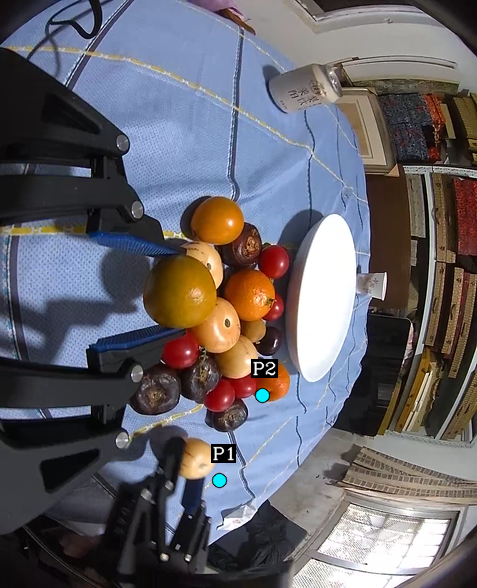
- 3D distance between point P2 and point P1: 15.7 cm
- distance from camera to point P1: 23.0 cm
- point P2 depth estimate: 22.7 cm
